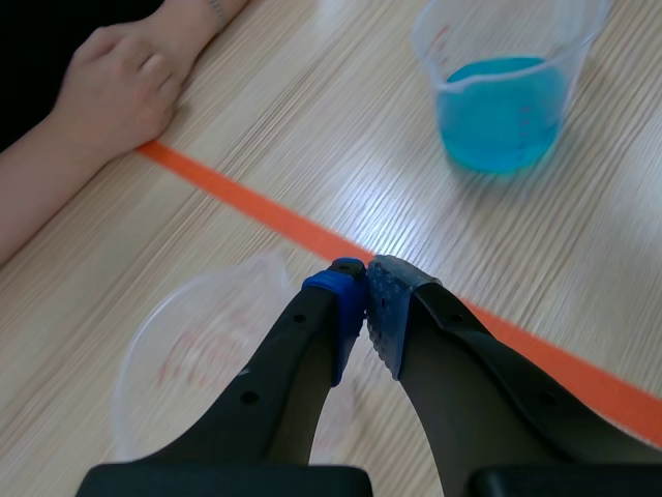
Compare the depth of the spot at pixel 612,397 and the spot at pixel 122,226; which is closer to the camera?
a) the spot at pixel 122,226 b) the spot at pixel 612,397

b)

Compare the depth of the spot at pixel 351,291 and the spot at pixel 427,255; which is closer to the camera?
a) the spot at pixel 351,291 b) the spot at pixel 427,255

a)

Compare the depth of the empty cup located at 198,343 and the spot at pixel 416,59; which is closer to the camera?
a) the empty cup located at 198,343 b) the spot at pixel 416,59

a)

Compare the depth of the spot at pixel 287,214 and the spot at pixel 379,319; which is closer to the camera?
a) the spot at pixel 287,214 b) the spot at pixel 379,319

b)

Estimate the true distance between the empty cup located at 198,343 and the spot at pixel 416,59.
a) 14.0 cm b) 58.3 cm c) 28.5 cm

c)

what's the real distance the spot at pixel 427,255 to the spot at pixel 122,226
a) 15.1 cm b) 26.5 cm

b)

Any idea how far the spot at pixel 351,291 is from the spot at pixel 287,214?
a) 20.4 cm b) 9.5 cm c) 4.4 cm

a)

